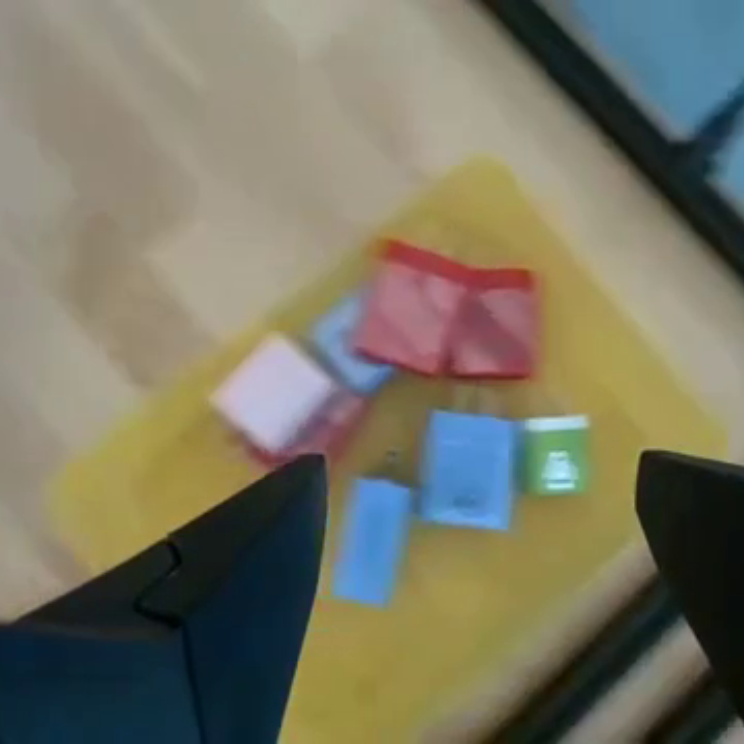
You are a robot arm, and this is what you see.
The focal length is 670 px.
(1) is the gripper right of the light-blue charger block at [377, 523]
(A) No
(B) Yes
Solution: (B) Yes
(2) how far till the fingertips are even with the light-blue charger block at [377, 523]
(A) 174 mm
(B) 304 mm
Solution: (A) 174 mm
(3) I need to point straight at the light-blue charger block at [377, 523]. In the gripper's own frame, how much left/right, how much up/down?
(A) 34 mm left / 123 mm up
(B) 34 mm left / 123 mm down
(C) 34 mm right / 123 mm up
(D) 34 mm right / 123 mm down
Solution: (B) 34 mm left / 123 mm down
